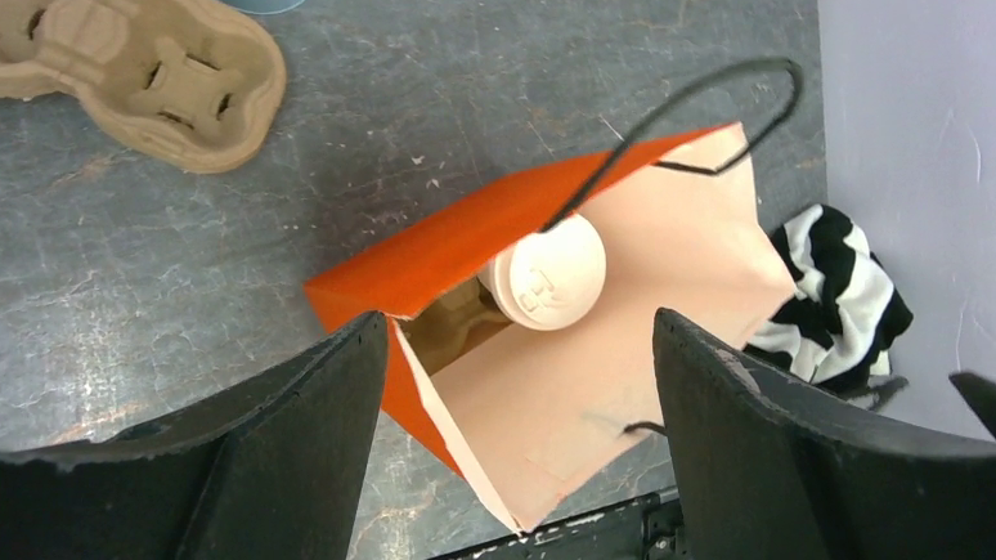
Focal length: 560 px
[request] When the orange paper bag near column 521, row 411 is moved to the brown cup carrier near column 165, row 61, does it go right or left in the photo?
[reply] Left.
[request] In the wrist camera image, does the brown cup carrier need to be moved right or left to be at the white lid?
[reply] Right.
